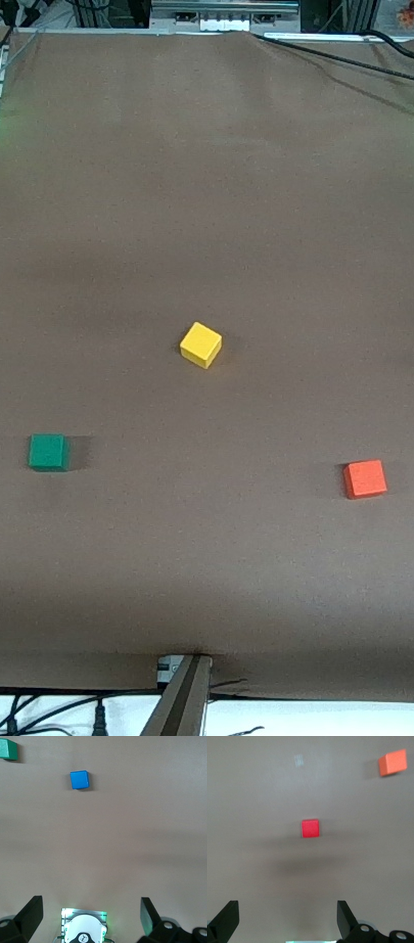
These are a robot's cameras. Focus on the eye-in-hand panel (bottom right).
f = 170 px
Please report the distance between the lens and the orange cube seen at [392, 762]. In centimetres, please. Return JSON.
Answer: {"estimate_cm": 43.5}
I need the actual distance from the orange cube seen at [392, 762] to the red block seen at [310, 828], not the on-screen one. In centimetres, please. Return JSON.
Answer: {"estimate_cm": 27.6}
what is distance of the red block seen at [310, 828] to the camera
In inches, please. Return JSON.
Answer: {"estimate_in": 19.2}
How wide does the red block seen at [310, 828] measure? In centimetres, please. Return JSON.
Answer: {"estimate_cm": 5.1}
